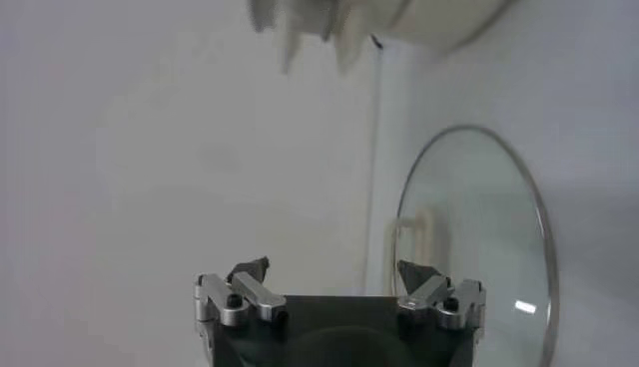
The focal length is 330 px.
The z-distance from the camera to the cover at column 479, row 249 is 30.1 cm.
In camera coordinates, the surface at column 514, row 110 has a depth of 26.8 cm.
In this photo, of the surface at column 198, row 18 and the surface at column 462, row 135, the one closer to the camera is the surface at column 462, row 135.
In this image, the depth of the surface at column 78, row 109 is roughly 58.8 cm.
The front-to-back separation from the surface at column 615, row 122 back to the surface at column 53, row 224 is 40.0 cm.
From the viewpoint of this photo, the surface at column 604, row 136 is 19.2 cm away.
